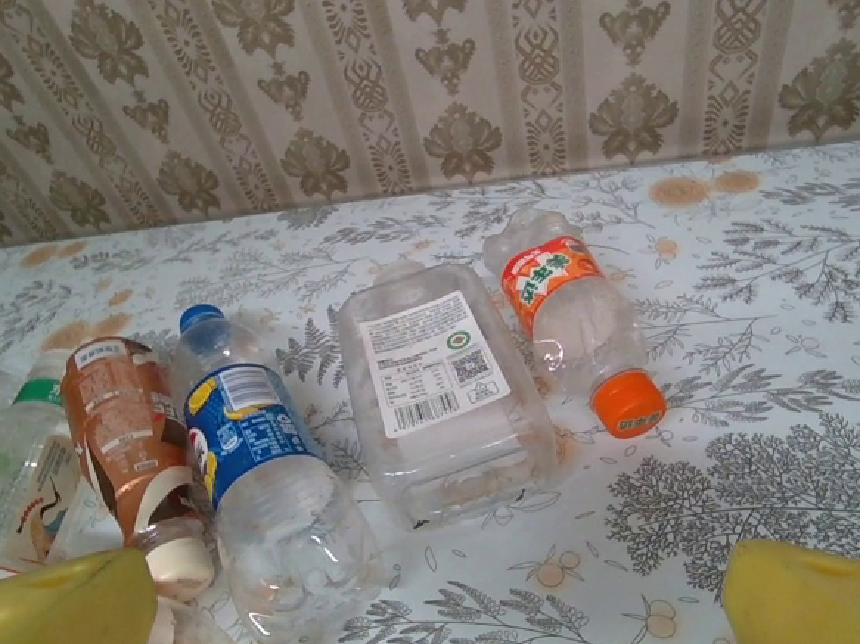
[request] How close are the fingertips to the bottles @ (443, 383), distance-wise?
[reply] around 0.184 metres
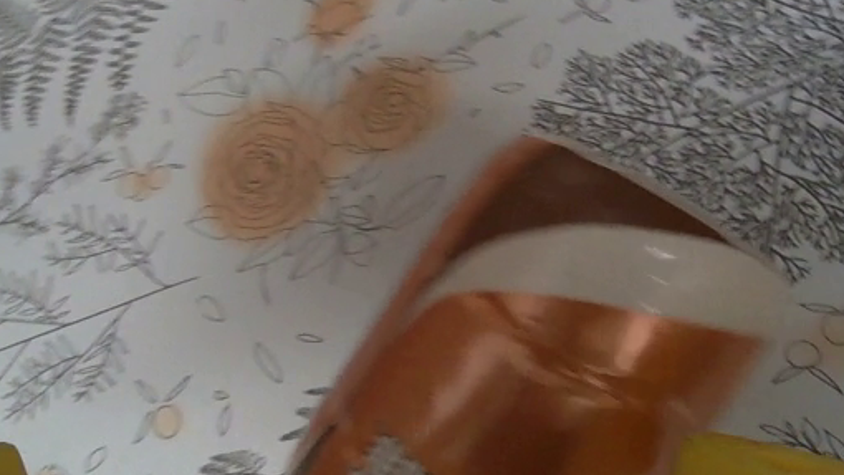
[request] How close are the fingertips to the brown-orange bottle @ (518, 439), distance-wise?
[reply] around 0.025 metres
